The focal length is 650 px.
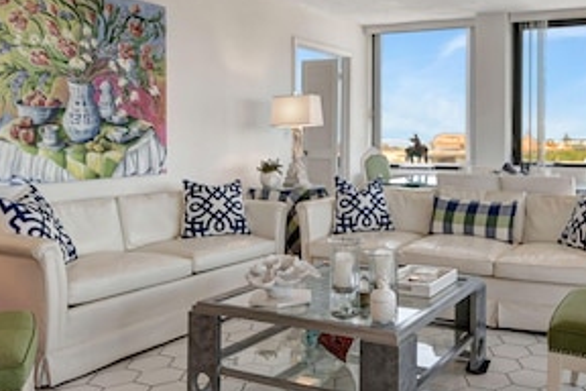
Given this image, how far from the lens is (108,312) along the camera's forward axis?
3.58 metres

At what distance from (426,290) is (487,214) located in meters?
1.46

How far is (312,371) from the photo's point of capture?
121 inches

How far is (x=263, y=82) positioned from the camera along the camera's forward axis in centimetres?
598

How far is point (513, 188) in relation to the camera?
477 cm

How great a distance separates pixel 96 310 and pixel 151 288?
1.24 ft

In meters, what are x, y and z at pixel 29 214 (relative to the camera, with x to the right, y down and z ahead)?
(-1.30, 0.07, 3.69)

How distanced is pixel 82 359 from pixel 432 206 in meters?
2.33

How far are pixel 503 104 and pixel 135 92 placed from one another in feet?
12.2

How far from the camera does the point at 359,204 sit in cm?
460

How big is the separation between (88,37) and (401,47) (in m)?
4.13

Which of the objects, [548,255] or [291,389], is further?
[548,255]

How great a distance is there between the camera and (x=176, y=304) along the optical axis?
13.1ft

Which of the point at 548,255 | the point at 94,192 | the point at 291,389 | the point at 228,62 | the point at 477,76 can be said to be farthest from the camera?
the point at 477,76

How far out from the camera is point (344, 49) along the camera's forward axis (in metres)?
7.21

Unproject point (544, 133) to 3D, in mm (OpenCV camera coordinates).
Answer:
(2676, -648, 6587)

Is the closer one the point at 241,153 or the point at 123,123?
the point at 123,123

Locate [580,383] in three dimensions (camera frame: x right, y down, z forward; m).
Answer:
(1.34, 0.87, 2.96)

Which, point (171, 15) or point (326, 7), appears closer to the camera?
point (171, 15)

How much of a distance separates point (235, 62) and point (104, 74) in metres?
1.35

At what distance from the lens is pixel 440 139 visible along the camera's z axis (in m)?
7.42

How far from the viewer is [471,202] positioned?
431cm

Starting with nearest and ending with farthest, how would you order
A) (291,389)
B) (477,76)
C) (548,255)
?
(291,389) → (548,255) → (477,76)
